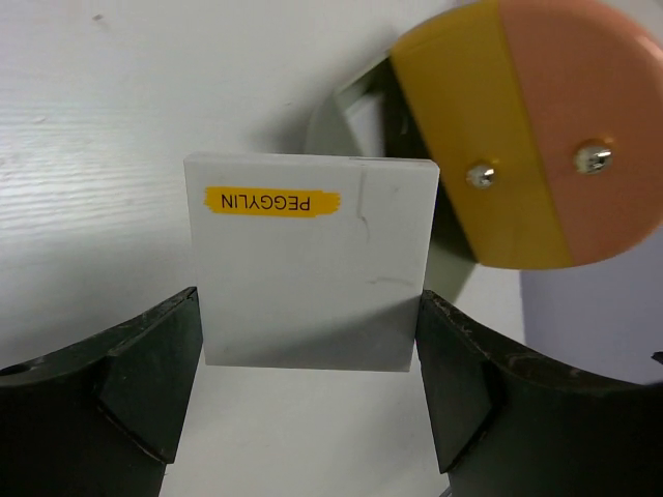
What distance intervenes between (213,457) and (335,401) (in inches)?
5.07

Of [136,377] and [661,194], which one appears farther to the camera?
[661,194]

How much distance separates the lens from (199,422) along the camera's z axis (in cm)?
30.2

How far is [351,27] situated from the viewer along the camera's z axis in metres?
0.409

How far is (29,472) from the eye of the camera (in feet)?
0.212

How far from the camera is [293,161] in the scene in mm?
121

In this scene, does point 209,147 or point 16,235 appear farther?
point 209,147

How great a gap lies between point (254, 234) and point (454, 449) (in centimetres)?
8.2

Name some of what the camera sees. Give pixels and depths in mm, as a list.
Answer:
- flat white square (311, 249): 130 mm

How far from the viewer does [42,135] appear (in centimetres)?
23.6

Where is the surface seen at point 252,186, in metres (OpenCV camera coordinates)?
(-0.021, -0.020, 0.122)

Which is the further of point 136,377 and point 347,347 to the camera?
point 347,347

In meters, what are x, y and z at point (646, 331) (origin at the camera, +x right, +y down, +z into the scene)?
(0.495, 0.122, 0.615)

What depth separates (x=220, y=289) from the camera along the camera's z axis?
136 millimetres

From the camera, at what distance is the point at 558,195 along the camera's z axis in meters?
0.300

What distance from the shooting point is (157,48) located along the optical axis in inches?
11.02

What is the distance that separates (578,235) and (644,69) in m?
0.127
